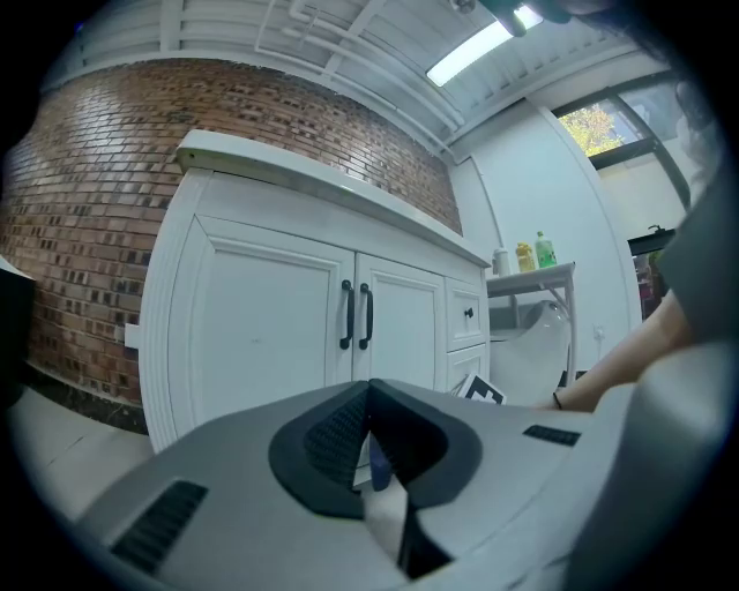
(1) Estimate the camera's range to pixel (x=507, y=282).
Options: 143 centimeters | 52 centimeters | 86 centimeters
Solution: 86 centimeters
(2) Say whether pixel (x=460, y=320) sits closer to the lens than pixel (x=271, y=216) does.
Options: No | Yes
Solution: No
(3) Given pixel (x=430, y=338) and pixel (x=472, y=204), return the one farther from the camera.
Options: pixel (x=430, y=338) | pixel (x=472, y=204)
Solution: pixel (x=472, y=204)
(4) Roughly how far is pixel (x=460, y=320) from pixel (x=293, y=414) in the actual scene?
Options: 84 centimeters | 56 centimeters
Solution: 56 centimeters
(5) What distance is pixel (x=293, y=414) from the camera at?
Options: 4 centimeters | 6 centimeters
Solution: 6 centimeters
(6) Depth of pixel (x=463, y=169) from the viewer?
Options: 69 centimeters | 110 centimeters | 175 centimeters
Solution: 175 centimeters
